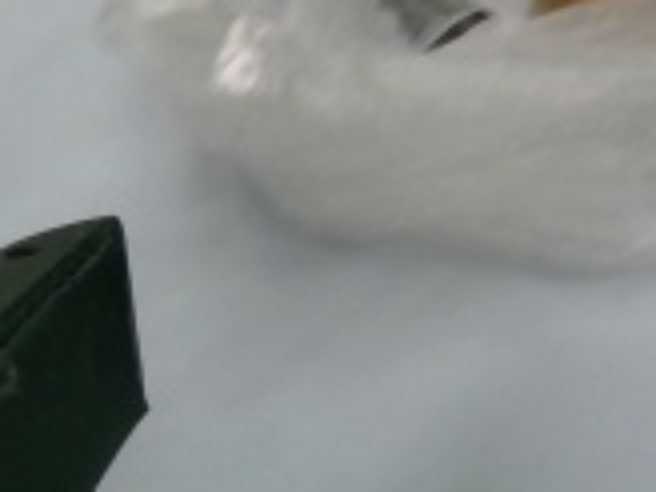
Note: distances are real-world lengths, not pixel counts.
Question: what is distance between point (166, 454) and point (274, 430)
Tell me briefly.
Answer: About 2.1 centimetres.

Question: depth from camera for point (6, 2)
Tell me briefly.
Answer: 28.4 centimetres.

Question: What's the as-the-crow-flies distance from point (6, 2) to point (98, 190)? Tell me briefly.
Answer: Just about 9.3 centimetres.

Question: Tell me which of point (274, 430) and point (102, 54) sits nearer to the lens. Tell me briefly.
Answer: Point (274, 430) is closest.

Question: Point (166, 454) — depth? Tell me briefly.
Answer: Somewhere near 18.2 centimetres.

